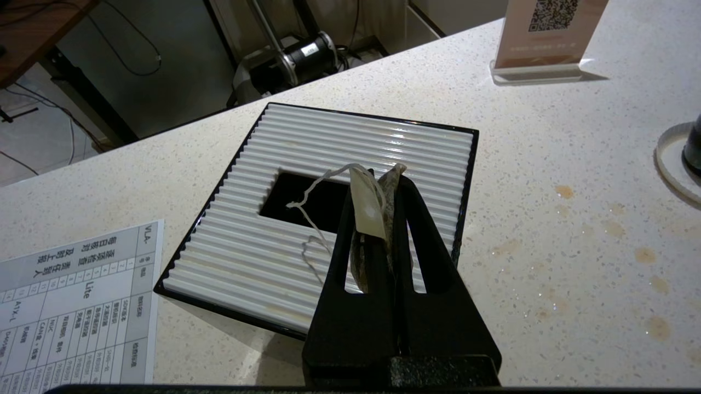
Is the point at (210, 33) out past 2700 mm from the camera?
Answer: Nope
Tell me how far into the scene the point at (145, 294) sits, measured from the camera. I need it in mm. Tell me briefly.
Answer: Roughly 327 mm.
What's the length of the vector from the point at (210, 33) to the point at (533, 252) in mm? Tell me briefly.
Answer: Roughly 1730 mm.
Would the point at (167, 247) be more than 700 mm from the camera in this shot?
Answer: Nope
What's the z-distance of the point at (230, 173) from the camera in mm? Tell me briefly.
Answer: Roughly 201 mm from the viewpoint.
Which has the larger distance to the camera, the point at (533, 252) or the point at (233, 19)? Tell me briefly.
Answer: The point at (233, 19), it's more distant.
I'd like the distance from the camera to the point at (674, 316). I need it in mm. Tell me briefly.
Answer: Maybe 270 mm.
